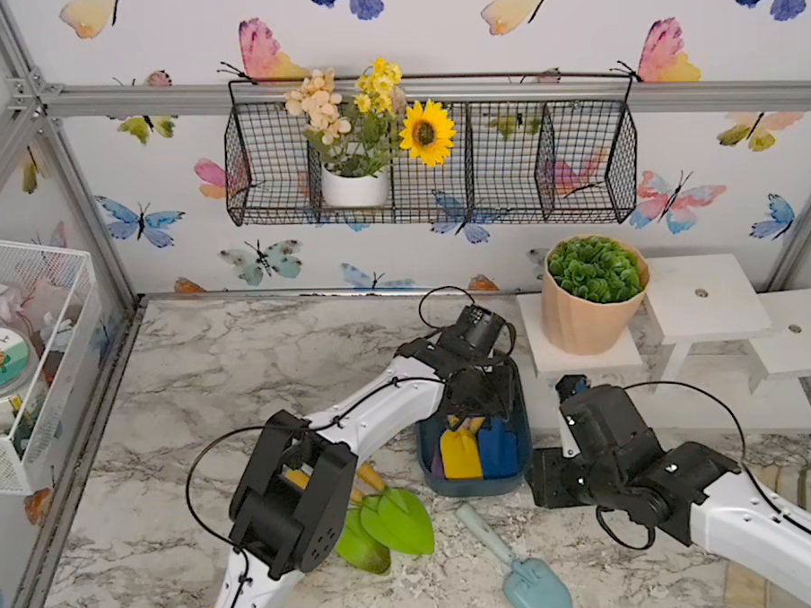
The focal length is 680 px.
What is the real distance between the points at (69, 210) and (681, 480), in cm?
98.2
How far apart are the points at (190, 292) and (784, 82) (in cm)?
102.3
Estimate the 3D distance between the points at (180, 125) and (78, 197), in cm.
21.4
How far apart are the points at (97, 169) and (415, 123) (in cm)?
56.0
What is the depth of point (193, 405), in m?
1.087
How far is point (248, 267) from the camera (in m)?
1.231
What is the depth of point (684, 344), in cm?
98.2
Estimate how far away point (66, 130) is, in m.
1.007
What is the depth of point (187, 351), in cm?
116.1
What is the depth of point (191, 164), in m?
1.060
